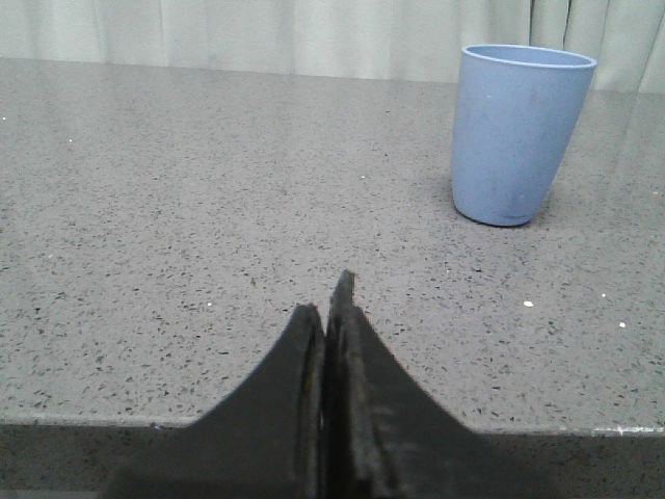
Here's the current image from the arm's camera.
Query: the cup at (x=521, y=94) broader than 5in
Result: no
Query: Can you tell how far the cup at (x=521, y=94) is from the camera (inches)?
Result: The cup at (x=521, y=94) has a depth from the camera of 11.3in.
